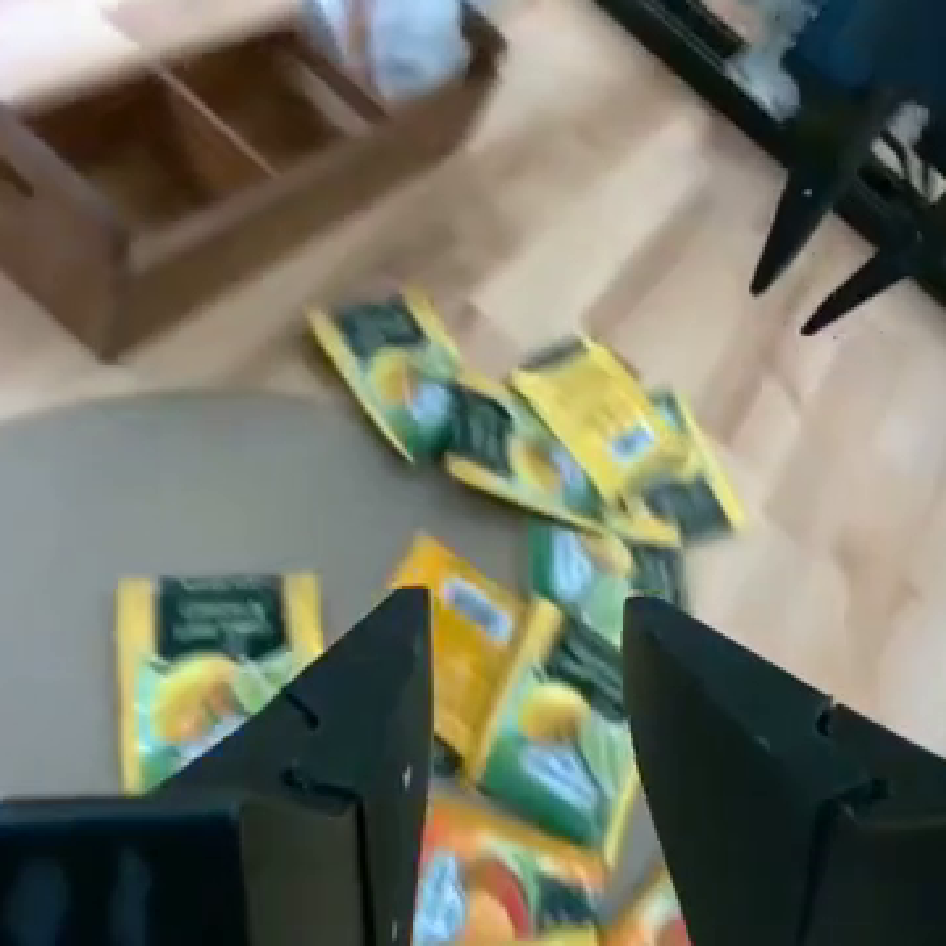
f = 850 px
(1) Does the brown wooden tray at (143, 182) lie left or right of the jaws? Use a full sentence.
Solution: With respect to the fingers, the brown wooden tray at (143, 182) is located on the left.
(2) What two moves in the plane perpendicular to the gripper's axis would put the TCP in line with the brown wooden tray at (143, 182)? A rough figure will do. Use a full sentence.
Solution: To center the brown wooden tray at (143, 182) on the tool axis, the gripper moves 0.14 metres left and 0.05 metres up.
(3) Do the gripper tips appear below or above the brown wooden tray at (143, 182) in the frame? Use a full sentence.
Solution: The gripper tips appear below the brown wooden tray at (143, 182) in the frame.
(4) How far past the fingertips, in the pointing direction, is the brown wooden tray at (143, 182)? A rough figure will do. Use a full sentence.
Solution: Only counting the approach direction, the brown wooden tray at (143, 182) is forward of the fingertip plane by 0.26 metres.
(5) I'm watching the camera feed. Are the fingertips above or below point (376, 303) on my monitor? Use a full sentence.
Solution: The fingertips appear below point (376, 303) in the photo.
